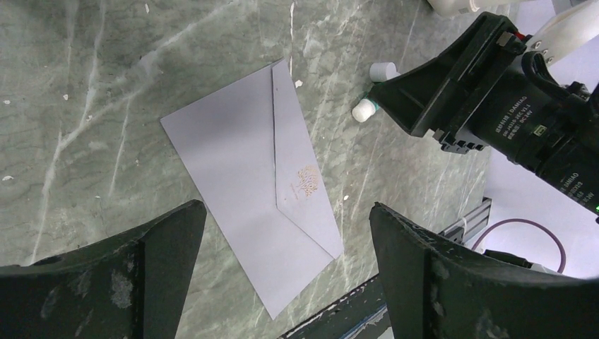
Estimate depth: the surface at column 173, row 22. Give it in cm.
That's 18.7 cm.
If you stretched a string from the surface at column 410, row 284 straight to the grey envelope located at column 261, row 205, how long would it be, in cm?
Looks like 18.0 cm.
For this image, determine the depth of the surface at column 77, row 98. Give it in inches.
About 6.4 in.
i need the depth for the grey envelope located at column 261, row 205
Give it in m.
0.263 m.
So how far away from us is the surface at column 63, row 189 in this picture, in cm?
Roughly 16.7 cm from the viewpoint.
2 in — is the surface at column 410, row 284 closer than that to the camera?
no
